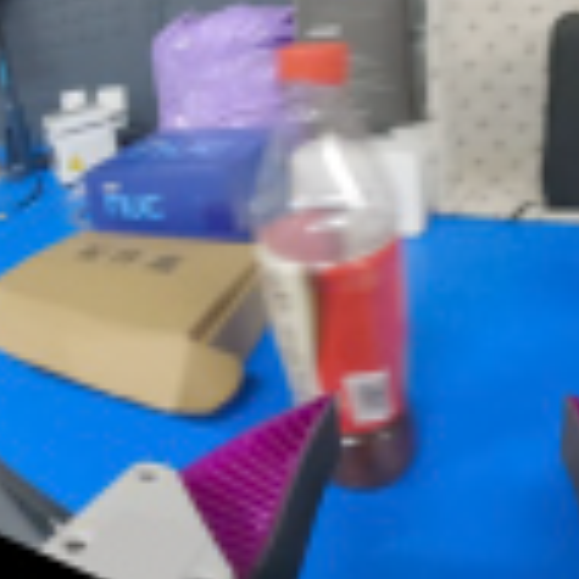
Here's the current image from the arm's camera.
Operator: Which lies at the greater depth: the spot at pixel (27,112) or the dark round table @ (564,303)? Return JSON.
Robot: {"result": null}
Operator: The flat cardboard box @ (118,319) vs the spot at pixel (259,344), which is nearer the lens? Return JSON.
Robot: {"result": "flat cardboard box @ (118,319)"}
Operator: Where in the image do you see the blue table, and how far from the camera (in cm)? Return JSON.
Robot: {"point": [527, 338], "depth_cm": 38}
